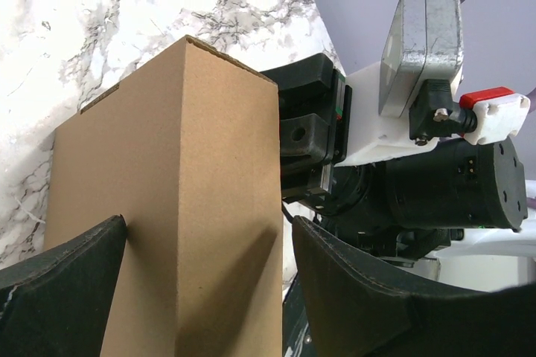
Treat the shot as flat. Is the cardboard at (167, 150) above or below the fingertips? The cardboard at (167, 150) appears above the fingertips in the shot.
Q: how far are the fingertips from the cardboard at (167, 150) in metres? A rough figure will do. Distance from the claw tips to the cardboard at (167, 150) is estimated at 0.04 m.
